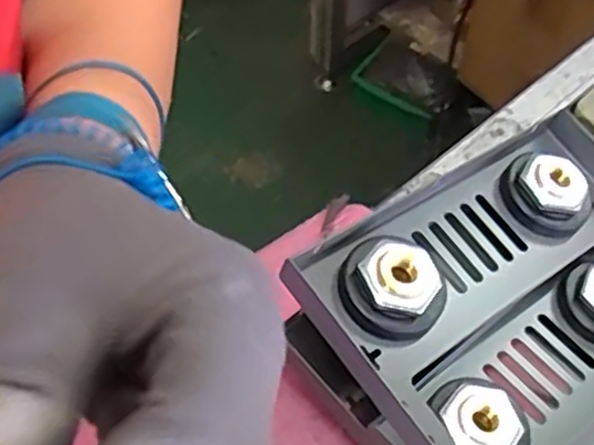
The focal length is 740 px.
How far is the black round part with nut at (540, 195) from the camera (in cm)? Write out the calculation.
Opposite edges: (500, 191), (590, 192)
True span ~ 3.6 cm
Span in the image = sqrt((590 - 500)**2 + (192 - 191)**2) = 90 px
Distance = focal length * true span / span in the image = 740 * 3.6 / 90 = 29.6 cm
